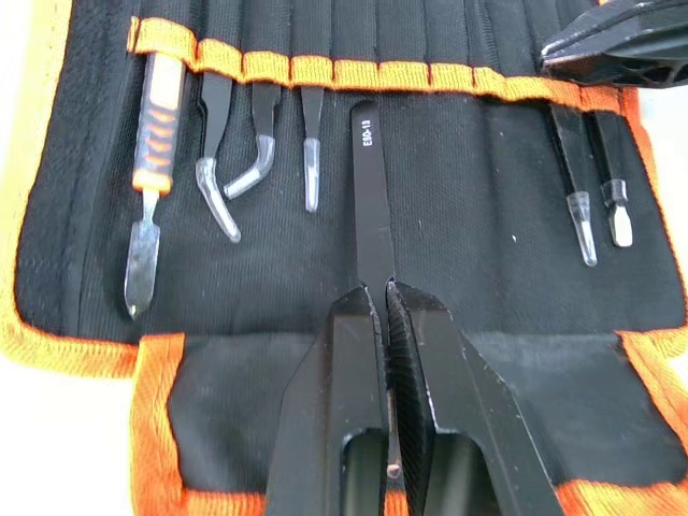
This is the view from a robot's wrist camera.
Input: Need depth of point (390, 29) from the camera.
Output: 0.153 m
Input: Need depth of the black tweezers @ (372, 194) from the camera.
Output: 0.128 m
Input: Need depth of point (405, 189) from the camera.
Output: 0.142 m
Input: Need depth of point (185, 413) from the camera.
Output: 0.104 m
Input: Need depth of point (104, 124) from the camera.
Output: 0.124 m
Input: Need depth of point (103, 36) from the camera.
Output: 0.129 m
